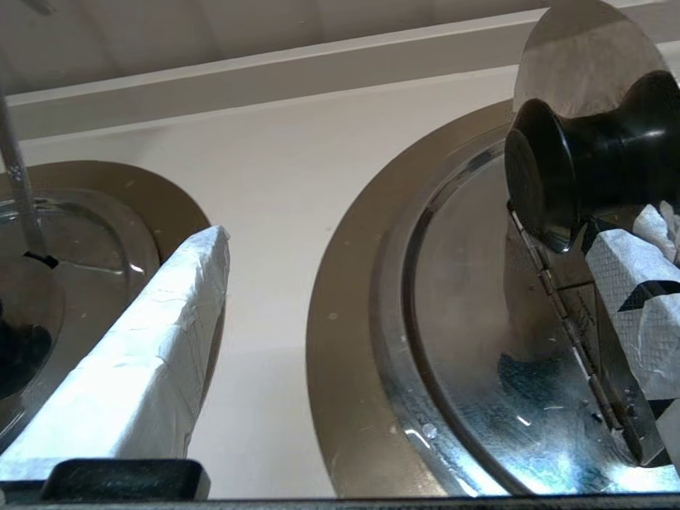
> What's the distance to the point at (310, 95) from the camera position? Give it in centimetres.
33.3
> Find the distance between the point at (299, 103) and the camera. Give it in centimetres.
33.4
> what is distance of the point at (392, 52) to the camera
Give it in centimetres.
30.8
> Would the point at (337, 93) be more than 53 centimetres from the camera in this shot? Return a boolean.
False
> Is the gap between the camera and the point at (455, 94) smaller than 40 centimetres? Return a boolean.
True
